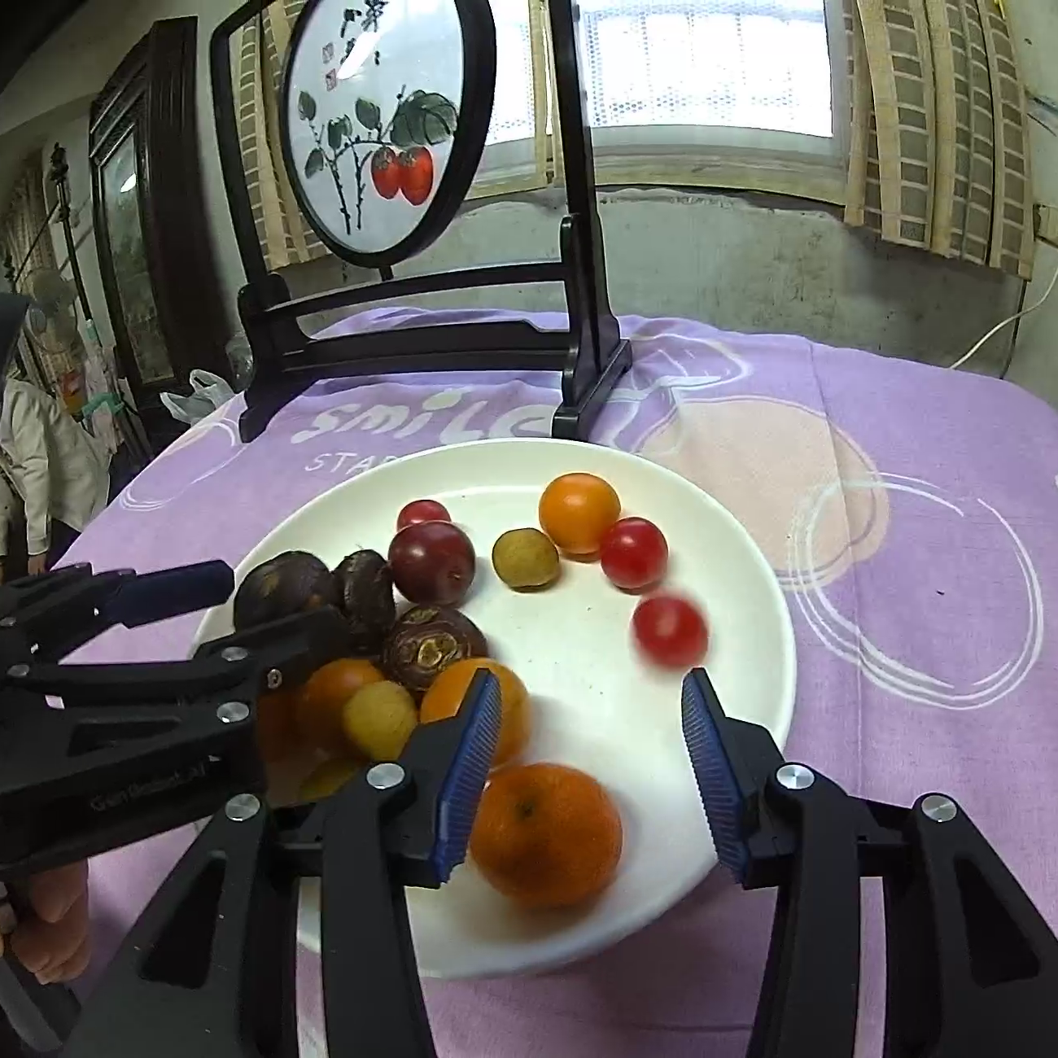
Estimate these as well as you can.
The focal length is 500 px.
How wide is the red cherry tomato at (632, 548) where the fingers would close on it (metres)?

0.028

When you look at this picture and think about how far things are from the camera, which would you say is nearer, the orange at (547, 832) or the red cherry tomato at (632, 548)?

orange

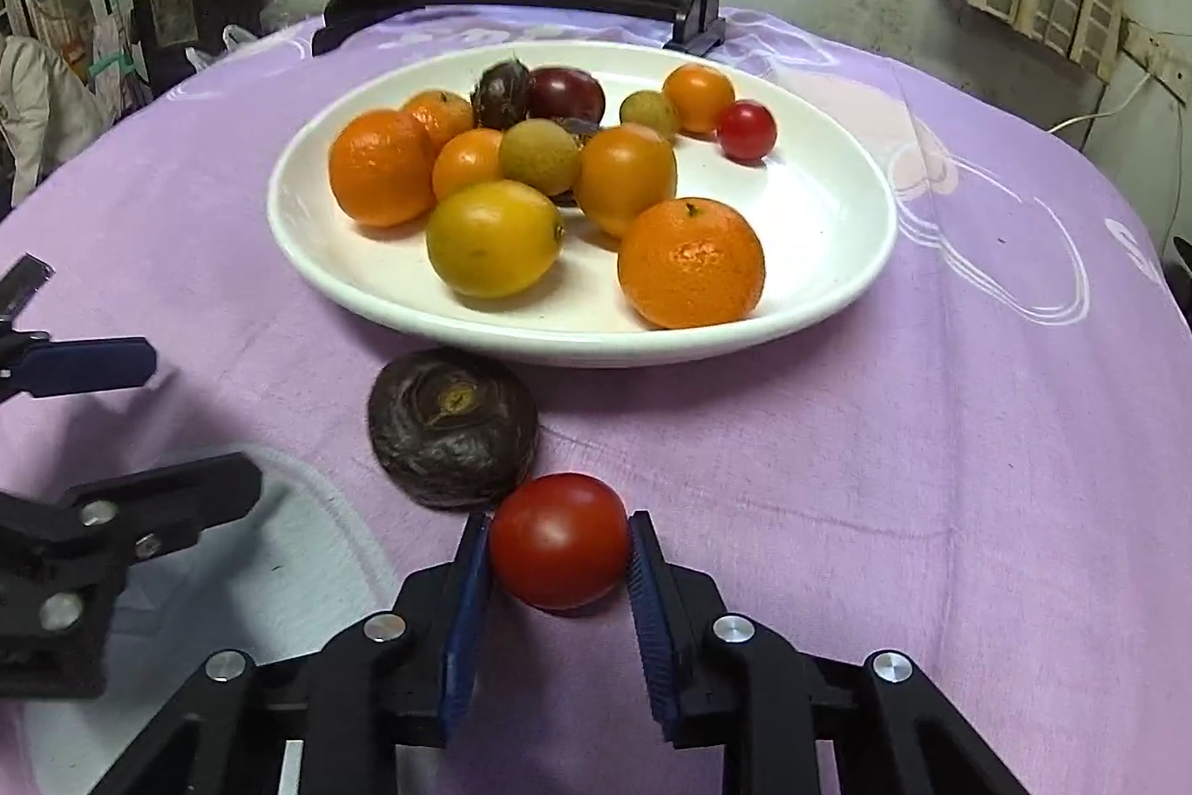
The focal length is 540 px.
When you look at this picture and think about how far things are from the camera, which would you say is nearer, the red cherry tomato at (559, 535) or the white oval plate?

red cherry tomato

